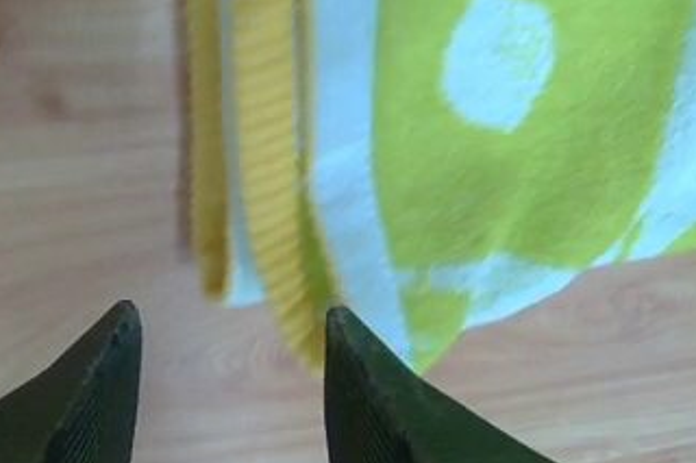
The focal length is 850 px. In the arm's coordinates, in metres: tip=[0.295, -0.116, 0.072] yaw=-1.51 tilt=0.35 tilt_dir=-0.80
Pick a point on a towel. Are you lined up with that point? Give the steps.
Towel: pixel (570, 53)
Where the gripper would land: (159, 142)
Gap right in the image ≈ 0.094 m
Gap up in the image ≈ 0.018 m
Image right, in the arm's axes = (cos(yaw), sin(yaw)) = (cos(-1.51), sin(-1.51)) = (0.061, -0.998)
Image up, in the arm's axes = (-sin(yaw), cos(yaw)) = (0.998, 0.061)
Move = gap right × image right + gap up × image up = 0.094 × (0.061, -0.998) + 0.018 × (0.998, 0.061) = (0.024, -0.093) m
New position = tip + move = (0.295, -0.116) + (0.024, -0.093) = (0.319, -0.209) m
Distance to move = √(0.024² + (-0.093)²) = 0.096 m
Lined up (within 0.02 m)? 0.096 ≥ 0.02, so no
